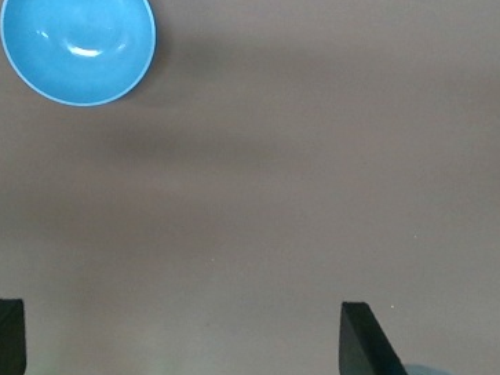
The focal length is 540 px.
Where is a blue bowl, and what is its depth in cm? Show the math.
Pixel: (79, 35)
Edge pixels: (0, 30), (154, 30)
Size in pixels = 154 - 0 = 154 px
Actual size ≈ 13.3 cm
Distance = focal length * actual size / size in pixels = 540 * 13.3 / 154 = 46.6 cm
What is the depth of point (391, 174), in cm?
58.4
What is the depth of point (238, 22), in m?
0.52
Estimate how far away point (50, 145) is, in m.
0.55
